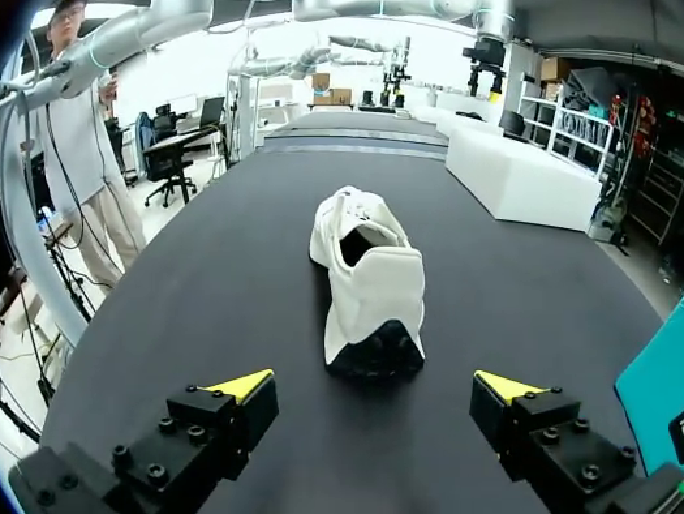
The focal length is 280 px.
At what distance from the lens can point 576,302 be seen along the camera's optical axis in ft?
0.974

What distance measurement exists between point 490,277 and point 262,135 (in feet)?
8.282

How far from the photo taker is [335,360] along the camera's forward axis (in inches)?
8.80

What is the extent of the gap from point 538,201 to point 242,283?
0.577 metres

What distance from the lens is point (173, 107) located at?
3.872 m

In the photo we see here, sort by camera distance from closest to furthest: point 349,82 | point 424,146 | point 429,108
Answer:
1. point 424,146
2. point 429,108
3. point 349,82

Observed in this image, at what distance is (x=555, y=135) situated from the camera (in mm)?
2753

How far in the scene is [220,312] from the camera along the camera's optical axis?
28.8cm

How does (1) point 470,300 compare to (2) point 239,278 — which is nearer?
(1) point 470,300

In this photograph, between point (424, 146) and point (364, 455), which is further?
point (424, 146)

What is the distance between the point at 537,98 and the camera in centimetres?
334.1

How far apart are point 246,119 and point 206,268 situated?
79.16 inches

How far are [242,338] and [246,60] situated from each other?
6.474 feet

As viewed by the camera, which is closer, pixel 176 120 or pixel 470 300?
pixel 470 300

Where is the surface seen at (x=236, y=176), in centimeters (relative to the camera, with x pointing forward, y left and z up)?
(69.0, 29.2, 22.0)

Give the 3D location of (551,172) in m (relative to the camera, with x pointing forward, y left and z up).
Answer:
(0.423, -0.423, 0.186)

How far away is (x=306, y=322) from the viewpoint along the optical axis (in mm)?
280

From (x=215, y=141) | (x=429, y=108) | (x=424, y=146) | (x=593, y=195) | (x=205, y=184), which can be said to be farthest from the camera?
(x=215, y=141)

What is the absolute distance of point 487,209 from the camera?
1.754 feet

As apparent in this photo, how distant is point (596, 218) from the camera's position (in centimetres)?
212.4

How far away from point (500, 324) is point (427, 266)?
129 mm

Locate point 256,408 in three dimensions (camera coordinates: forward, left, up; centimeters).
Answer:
(9.1, 3.5, -5.8)

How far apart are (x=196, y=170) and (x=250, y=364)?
4.048m
